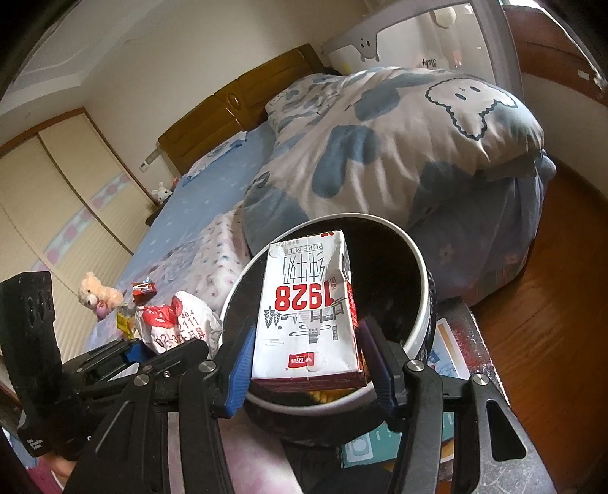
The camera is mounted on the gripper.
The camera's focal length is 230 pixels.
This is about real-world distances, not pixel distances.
Query: How far does point (x=155, y=92) sit from point (x=143, y=157)? A rough figure will do. Tell me briefly.
Result: roughly 76 cm
Query: need distance point (x=490, y=385) to point (x=281, y=229)
A rough figure will do. Tell me briefly.
Result: ~31 cm
Query: Next: point (x=217, y=105) or point (x=248, y=421), which is closer to the camera? Answer in a sentence.
Result: It looks like point (x=248, y=421) is nearer.
Query: For this image, is the camera closer to point (x=281, y=229) or not, when compared with point (x=143, y=157)?
Result: Yes.
Query: Of point (x=391, y=381) and point (x=155, y=92), is the latter farther from the camera?
Result: Yes.
Query: Let me know the depth of point (x=490, y=385). A rough figure will do. Tell me briefly.
Result: Around 5 cm.
Query: Quick check: how far is point (x=217, y=105) from point (x=391, y=381)? A rough figure will do. Tell me briefly.
Result: roughly 243 cm
